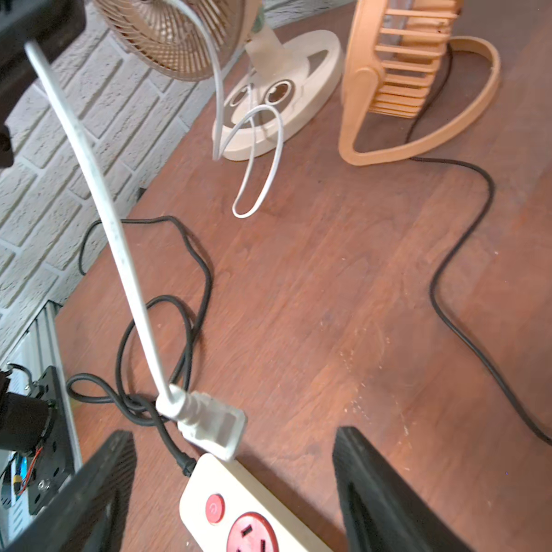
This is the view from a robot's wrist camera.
Operator: Tell me whether the small orange fan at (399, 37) is left or right of the end effector. Tell me briefly.
Robot: From what I can see, right.
Operator: How far must the end effector move forward until its tips are level with the small orange fan? Tell me briefly.
Robot: Approximately 20.9 cm.
